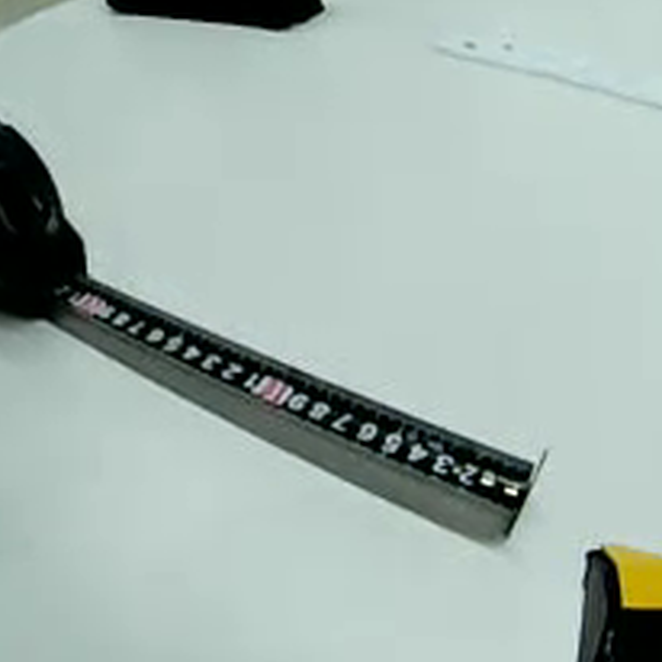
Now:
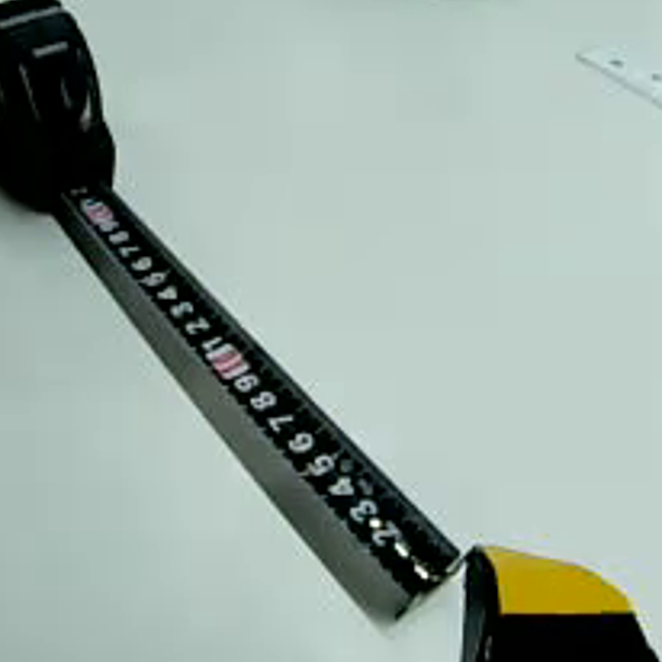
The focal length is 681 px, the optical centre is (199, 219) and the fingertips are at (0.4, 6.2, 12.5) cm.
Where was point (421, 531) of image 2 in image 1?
[496, 461]
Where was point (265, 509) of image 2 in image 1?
[356, 496]
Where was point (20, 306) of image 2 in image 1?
[53, 406]
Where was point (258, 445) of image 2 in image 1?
[328, 446]
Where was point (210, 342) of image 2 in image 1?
[250, 380]
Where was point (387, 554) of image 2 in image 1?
[477, 488]
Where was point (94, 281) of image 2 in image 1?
[110, 363]
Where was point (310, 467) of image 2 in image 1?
[383, 448]
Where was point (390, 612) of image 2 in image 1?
[496, 531]
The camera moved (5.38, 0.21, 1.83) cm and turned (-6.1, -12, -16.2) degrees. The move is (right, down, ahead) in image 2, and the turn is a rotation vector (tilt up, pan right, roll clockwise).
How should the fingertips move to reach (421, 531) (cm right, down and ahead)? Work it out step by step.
Match in image 1: (496, 461)
Lens distortion: large, but it has little effect on this depth
Without the rotation = (496, 461) rotated by (6.1, 12, 16.2) degrees = (588, 502)
Parallax in x = 588 - 421 = 167 px
Pixels from centre = 588 - 199 = 389 px
Depth = (focal length × move right - pixels from centre × move ahead) / parallax = (681 × 5.38 - 389 × 1.83) / 167 = (3663.78 - 711.87) / 167 = 2951.91 / 167 = 17.7 cm
Right of the camera ≈ 6.5 cm
Down from the camera ≈ 9.1 cm
Offset = (right, down, depth) - fingertips = (6.5, 9.1, 17.7) - (0.4, 6.2, 12.5) = (6.1, 2.9, 5.2) cm
Would closing now pinch that exact spot? no
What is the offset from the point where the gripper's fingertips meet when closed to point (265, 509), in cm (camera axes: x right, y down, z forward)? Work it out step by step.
Match in image 1: (356, 496)
Lens distortion: large, but it has little effect on this depth
Without the rotation = (356, 496) rotated by (6.1, 12, 16.2) degrees = (426, 482)
Parallax in x = 426 - 265 = 161 px
Pixels from centre = 426 - 199 = 227 px
Depth = (focal length × move right - pixels from centre × move ahead) / parallax = (681 × 5.38 - 227 × 1.83) / 161 = (3663.78 - 415.41) / 161 = 3248.37 / 161 = 20.2 cm
Right of the camera ≈ 2.1 cm
Down from the camera ≈ 9.2 cm
Offset = (right, down, depth) - fingertips = (2.1, 9.2, 20.2) - (0.4, 6.2, 12.5) = (1.7, 3.0, 7.7) cm
Would closing now pinch that exact spot? no
